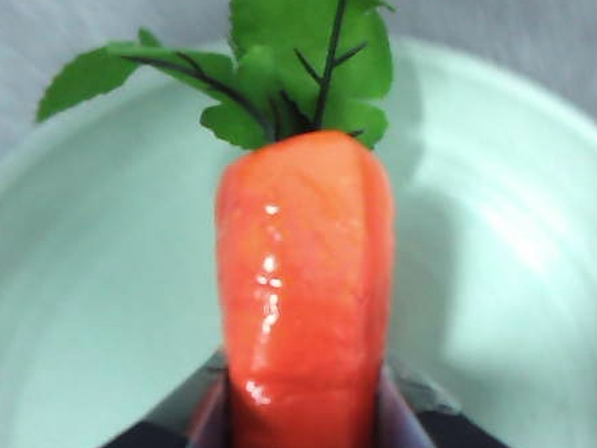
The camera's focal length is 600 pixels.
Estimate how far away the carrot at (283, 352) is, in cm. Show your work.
Real size ~ 3.1 cm
Edges: (225, 352), (383, 352)
Size in the image = 383 - 225 = 158 px
Distance from the camera = focal length * real size / size in the image = 600 * 3.1 / 158 = 11.8 cm
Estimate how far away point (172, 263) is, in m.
0.176
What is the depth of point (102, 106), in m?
0.182
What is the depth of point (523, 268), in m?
0.152
